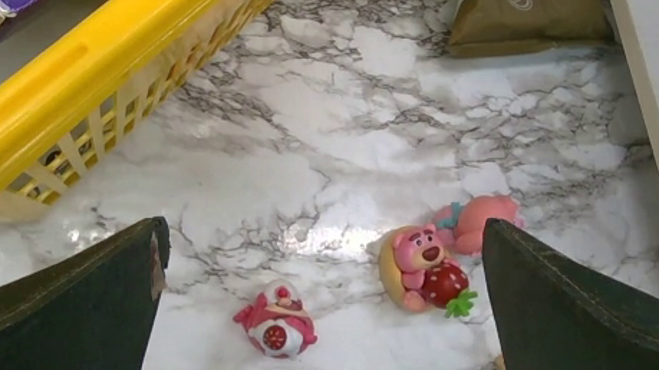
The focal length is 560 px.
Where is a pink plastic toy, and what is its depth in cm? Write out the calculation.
Position in the image: (277, 323)
Edge pixels: (252, 343), (302, 305)
Apparent size = √((302 - 252)² + (343 - 305)²) = 63 px
Actual size ≈ 3.7 cm
Distance = focal length · actual size / apparent size = 560 · 3.7 / 63 = 32.9 cm
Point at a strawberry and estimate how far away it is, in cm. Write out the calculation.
Position in the image: (447, 283)
Edge pixels: (429, 270), (470, 311)
Apparent size = √((470 - 429)² + (311 - 270)²) = 58 px
Actual size ≈ 3.8 cm
Distance = focal length · actual size / apparent size = 560 · 3.8 / 58 = 36.7 cm
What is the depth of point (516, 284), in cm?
12.2
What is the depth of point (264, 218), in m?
0.389
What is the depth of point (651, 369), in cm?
6.9
